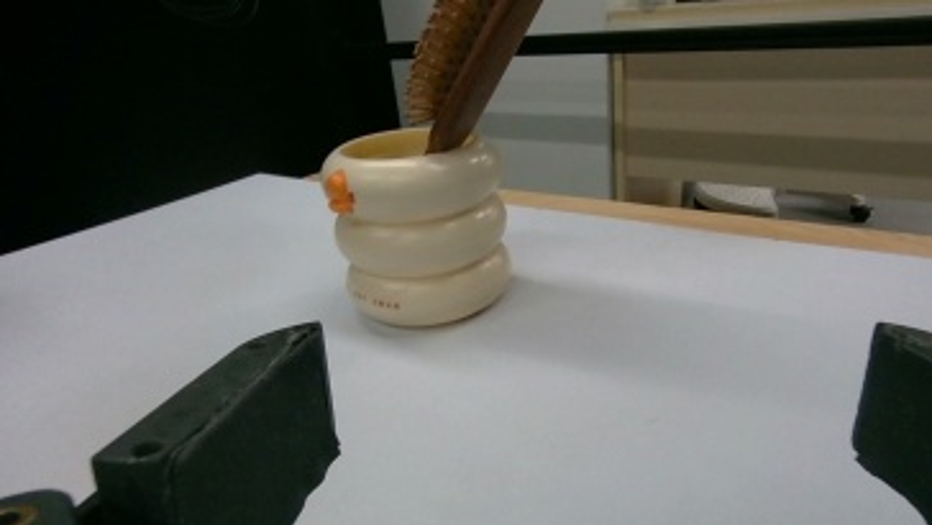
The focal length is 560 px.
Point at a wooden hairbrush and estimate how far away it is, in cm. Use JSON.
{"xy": [477, 29], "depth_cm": 26.0}
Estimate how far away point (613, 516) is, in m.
0.203
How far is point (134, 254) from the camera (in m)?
0.474
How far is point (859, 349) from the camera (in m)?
0.278
